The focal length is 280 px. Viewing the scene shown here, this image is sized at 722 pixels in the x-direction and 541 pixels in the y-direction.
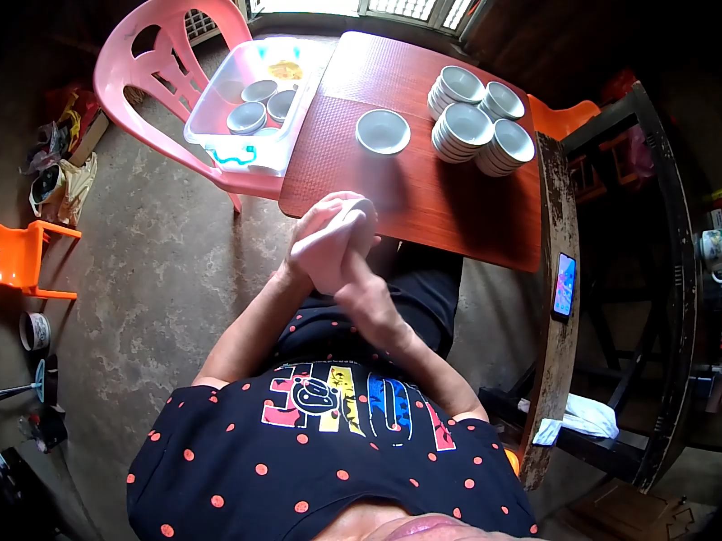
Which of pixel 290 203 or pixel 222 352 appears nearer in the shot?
pixel 222 352

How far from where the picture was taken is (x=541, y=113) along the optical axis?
95.6 centimetres

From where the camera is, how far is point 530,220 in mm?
554

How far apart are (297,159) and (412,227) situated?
26.0 centimetres

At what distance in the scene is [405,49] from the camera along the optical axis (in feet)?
1.84

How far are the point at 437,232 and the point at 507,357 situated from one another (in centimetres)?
85.9

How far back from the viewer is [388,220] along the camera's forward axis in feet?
1.67

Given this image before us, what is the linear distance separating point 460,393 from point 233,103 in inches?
31.49

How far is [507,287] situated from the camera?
3.722 ft

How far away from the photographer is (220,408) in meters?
0.21

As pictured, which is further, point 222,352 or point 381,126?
point 381,126

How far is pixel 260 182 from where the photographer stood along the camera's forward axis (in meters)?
0.62

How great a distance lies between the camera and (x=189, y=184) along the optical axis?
3.289ft

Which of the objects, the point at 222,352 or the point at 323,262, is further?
the point at 222,352

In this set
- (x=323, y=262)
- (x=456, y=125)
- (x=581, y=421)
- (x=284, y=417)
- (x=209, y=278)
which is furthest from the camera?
(x=209, y=278)

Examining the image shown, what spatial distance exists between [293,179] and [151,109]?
129.4cm

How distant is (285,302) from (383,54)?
2.153ft

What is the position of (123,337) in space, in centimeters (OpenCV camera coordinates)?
(-104.6, 29.6, 85.8)

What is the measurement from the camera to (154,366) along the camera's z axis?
2.881ft

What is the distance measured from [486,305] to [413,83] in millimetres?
924

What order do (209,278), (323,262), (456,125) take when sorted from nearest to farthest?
1. (323,262)
2. (456,125)
3. (209,278)

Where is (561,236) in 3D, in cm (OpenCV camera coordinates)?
(54.9, -9.2, 61.3)

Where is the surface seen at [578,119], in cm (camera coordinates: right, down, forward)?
(99.4, -69.3, 83.2)
